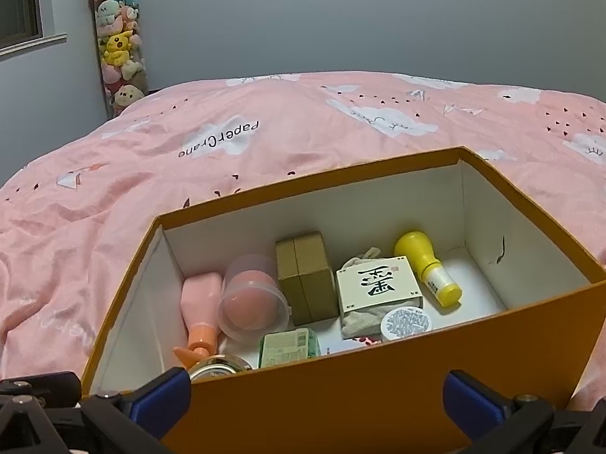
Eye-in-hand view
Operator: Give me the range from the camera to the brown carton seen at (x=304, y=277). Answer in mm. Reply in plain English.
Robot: Measured from the camera, the brown carton seen at (x=304, y=277) is 318 millimeters away.
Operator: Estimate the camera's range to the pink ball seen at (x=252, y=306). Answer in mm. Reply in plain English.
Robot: In camera coordinates, the pink ball seen at (x=252, y=306) has a depth of 321 millimeters.
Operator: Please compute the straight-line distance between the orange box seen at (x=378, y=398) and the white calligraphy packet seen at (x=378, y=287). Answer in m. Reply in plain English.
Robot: From the orange box seen at (x=378, y=398) to the white calligraphy packet seen at (x=378, y=287) it is 0.151 meters.
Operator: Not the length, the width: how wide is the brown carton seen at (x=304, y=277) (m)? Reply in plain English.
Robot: The true width of the brown carton seen at (x=304, y=277) is 0.044 meters.
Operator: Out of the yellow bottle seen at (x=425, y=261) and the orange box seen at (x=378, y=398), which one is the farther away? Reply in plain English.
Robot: Comparing the orange box seen at (x=378, y=398) and the yellow bottle seen at (x=425, y=261), the more distant object is the yellow bottle.
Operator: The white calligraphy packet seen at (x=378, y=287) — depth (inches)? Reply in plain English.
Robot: Seen from the camera, the white calligraphy packet seen at (x=378, y=287) lies at a depth of 12.8 inches.
